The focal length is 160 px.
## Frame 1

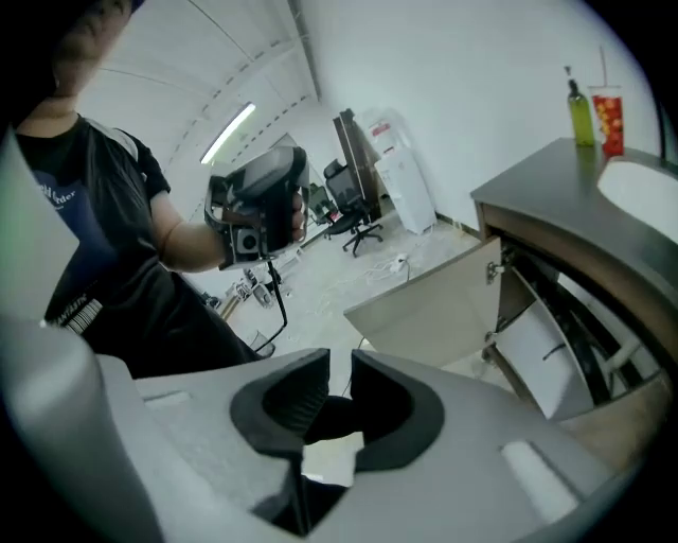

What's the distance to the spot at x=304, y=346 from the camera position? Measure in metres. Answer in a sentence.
The spot at x=304, y=346 is at a depth of 1.34 m.
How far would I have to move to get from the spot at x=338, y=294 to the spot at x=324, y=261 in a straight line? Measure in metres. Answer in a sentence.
The Euclidean distance from the spot at x=338, y=294 to the spot at x=324, y=261 measures 1.04 m.
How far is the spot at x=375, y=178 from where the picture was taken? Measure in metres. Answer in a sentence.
The spot at x=375, y=178 appears at a camera distance of 2.35 m.
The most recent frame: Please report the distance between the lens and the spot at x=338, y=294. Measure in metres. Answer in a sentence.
Measured from the camera, the spot at x=338, y=294 is 1.65 m away.
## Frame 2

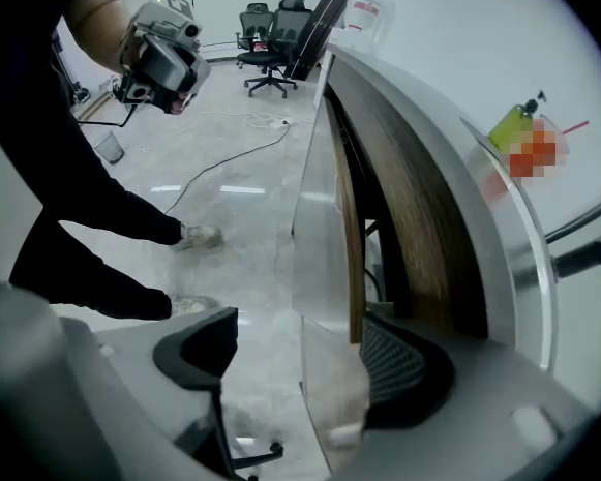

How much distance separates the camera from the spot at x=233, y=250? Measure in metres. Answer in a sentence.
Looking through the camera, the spot at x=233, y=250 is about 0.77 m away.
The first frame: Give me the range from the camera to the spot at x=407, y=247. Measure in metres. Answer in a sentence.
In camera coordinates, the spot at x=407, y=247 has a depth of 1.56 m.
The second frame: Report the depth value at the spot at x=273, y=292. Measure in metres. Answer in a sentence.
The spot at x=273, y=292 lies at roughly 0.74 m from the camera.
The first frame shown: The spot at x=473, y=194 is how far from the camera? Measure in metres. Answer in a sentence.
In camera coordinates, the spot at x=473, y=194 has a depth of 0.22 m.
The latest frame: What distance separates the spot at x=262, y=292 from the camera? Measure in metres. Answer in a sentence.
The spot at x=262, y=292 lies at roughly 0.73 m from the camera.
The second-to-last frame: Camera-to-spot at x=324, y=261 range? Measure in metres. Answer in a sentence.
The depth of the spot at x=324, y=261 is 2.58 m.
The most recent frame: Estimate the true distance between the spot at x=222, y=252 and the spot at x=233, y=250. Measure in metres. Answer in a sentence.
The vector from the spot at x=222, y=252 to the spot at x=233, y=250 has a length of 0.06 m.
